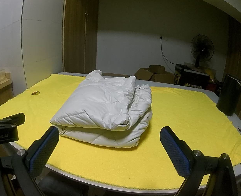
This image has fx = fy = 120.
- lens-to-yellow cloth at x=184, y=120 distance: 47.5 cm
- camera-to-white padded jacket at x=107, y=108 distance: 31.0 cm
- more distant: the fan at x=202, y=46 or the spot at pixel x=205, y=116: The fan at x=202, y=46
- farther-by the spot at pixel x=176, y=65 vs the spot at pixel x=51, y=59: 104.6 cm
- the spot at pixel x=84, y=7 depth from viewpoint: 111.3 cm
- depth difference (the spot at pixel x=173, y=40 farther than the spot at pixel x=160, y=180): 150.3 cm
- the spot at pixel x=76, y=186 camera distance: 33.6 cm
